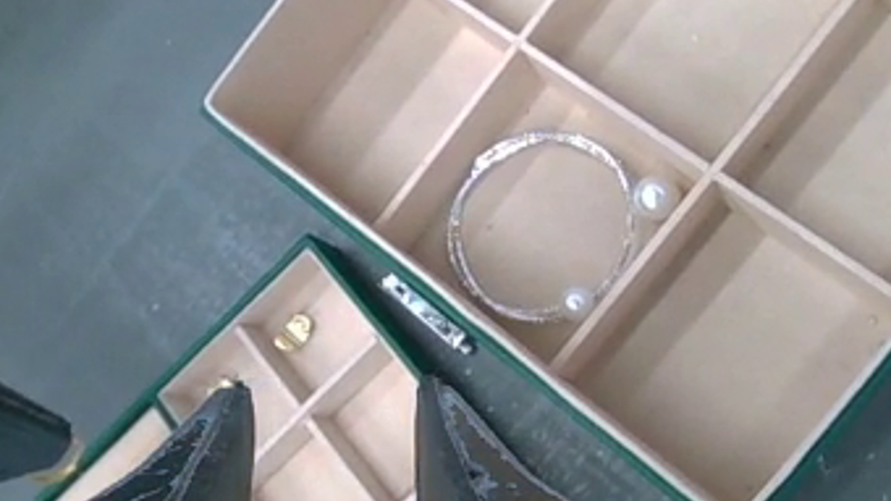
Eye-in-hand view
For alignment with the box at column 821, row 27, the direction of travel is right.
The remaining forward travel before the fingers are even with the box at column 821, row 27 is 0.178 m.
